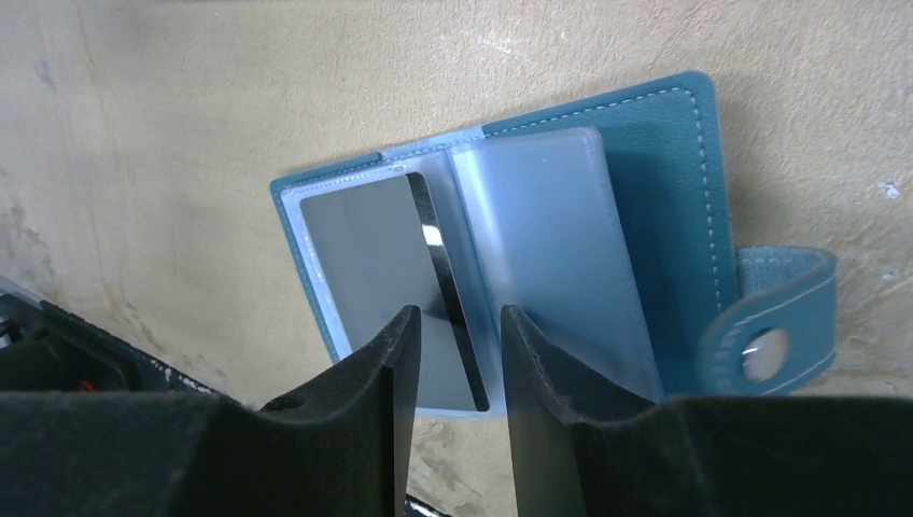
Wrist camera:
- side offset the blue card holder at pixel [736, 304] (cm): right 6.2
